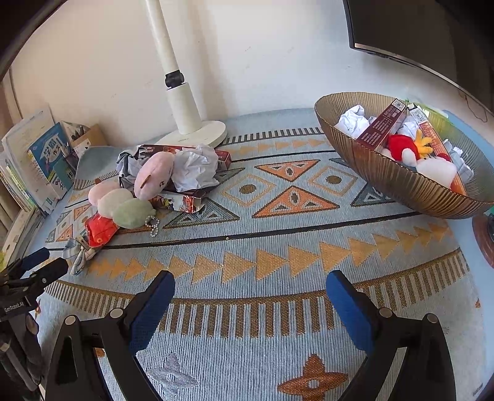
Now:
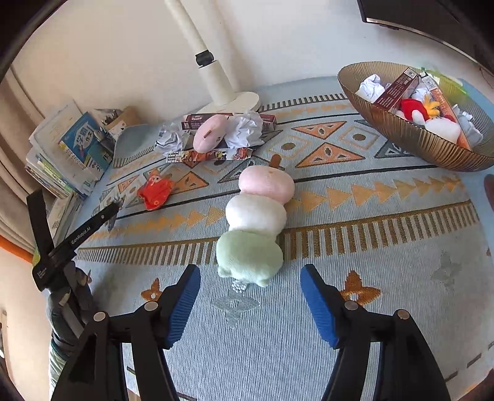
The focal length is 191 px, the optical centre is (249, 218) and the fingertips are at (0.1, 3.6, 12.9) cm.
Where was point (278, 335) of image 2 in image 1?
out of view
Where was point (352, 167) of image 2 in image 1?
[323, 219]
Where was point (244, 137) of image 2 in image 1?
[193, 177]
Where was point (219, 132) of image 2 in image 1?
[162, 176]
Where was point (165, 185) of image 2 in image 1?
[111, 223]
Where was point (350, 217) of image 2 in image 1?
[315, 287]
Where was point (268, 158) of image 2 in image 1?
[222, 203]
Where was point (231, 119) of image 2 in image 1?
[179, 154]
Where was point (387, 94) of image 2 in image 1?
[373, 129]
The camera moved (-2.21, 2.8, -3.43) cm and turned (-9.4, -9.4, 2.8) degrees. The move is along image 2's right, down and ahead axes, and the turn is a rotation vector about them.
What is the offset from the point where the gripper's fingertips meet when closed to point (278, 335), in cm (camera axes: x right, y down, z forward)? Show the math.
Same point in image 1: out of view, so can't triangulate
Depth by eye ≈ 12.9 cm
Right of the camera ≈ 2.3 cm
Down from the camera ≈ 9.2 cm
From the fingertips = (right, down, depth) - fingertips = (2.3, 9.2, 12.9) - (0.1, 3.6, 12.9) = (2.2, 5.6, 0.0) cm
If I closed now, would that point be between the fingertips? no
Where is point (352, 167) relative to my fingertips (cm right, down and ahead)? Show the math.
Same point in image 1: (323, 219)
Lens distortion: too large to triangulate
Depth by eye ≈ 18.7 cm
Right of the camera ≈ 11.7 cm
Down from the camera ≈ -5.7 cm
From the fingertips = (right, down, depth) - fingertips = (11.7, -5.7, 18.7) - (0.1, 3.6, 12.9) = (11.6, -9.3, 5.8) cm
If I closed now, would that point be between the fingertips? no
